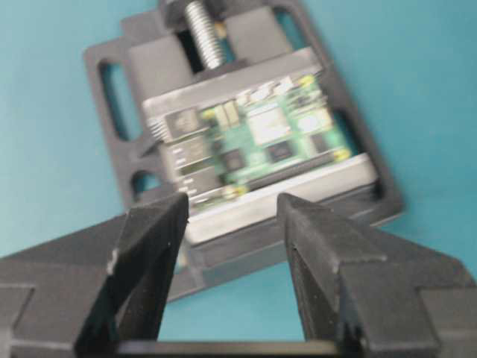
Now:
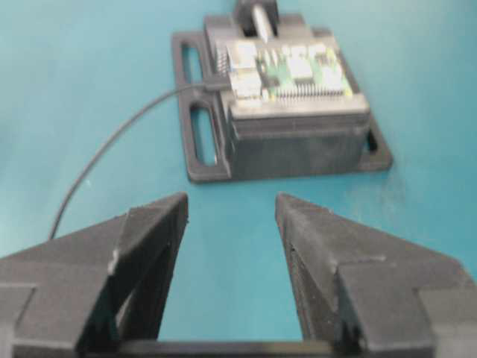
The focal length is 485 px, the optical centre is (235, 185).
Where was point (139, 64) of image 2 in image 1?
[52, 111]
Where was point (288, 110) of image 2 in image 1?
[264, 212]
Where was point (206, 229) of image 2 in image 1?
out of view
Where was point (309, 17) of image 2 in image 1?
out of view
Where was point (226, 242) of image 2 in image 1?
out of view
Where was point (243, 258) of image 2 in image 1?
out of view
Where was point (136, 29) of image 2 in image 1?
[35, 47]
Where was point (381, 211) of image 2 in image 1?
hidden
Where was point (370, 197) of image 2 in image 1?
hidden
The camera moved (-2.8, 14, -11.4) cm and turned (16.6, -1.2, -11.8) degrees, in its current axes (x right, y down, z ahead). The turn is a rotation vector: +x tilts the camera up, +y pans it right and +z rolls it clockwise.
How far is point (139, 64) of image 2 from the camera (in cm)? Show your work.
Match in image 1: (52, 111)
Lens distortion: small
With the camera's turn undone = (52, 111) rotated by (-16.6, 1.2, 11.8) degrees = (70, 217)
Disparity in y = 217 − 64 = 153 px
Pixels from centre = 217 − 185 = 32 px
Depth = (focal length × move down − pixels from centre × move ahead) / disparity = (485 × 14 − 32 × (-11.4)) / 153 = (6790 − (-364.8)) / 153 = 7154.8 / 153 = 46.8 cm
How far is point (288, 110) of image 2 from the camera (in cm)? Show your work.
Match in image 1: (264, 212)
Lens distortion: small
With the camera's turn undone = (264, 212) rotated by (-16.6, 1.2, 11.8) degrees = (255, 366)
Disparity in y = 366 − 110 = 256 px
Pixels from centre = 366 − 185 = 181 px
Depth = (focal length × move down − pixels from centre × move ahead) / disparity = (485 × 14 − 181 × (-11.4)) / 256 = (6790 − (-2063.4)) / 256 = 8853.4 / 256 = 34.6 cm
